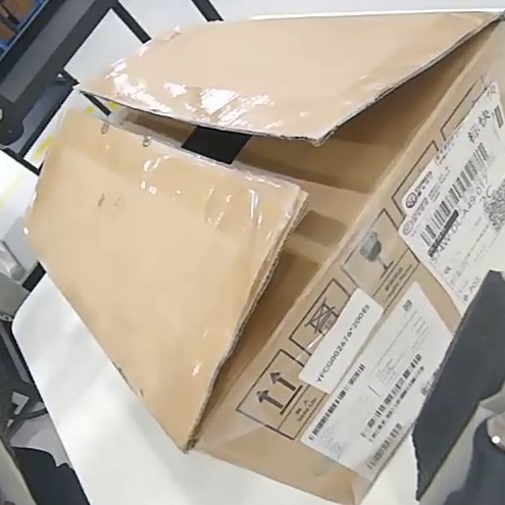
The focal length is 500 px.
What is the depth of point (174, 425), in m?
0.209
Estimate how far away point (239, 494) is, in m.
0.362
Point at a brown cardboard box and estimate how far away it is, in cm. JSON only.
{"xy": [280, 299], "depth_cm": 21.7}
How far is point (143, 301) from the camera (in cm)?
24.9
